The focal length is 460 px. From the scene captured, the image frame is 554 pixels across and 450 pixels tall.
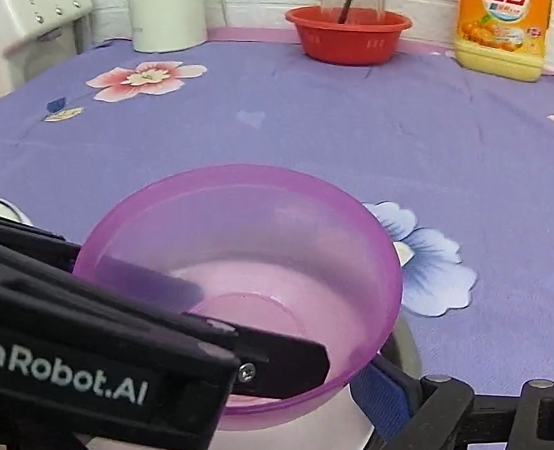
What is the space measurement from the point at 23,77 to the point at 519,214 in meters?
0.825

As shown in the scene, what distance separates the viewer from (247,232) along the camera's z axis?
16.2 centimetres

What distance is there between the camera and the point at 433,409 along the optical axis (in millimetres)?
82

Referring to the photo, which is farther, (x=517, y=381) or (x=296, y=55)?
(x=296, y=55)

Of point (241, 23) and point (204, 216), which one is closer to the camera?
point (204, 216)

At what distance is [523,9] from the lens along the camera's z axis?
1.808 feet

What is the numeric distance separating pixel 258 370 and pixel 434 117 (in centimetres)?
43.6

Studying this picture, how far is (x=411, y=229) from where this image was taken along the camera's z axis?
311mm

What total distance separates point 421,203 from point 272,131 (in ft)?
0.545

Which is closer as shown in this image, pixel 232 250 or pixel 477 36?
pixel 232 250

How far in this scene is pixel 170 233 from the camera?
0.157m

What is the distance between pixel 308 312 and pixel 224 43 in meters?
0.679

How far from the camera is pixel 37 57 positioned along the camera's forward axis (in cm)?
77.3

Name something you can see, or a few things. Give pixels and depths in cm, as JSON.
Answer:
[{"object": "purple bowl", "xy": [301, 220], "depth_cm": 15.4}]

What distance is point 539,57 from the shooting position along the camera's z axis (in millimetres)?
584

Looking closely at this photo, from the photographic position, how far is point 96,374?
67 mm

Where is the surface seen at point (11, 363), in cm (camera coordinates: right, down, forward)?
(-3.8, 2.0, 5.9)

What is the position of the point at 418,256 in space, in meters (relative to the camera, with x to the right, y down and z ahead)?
(0.090, 0.019, 0.288)
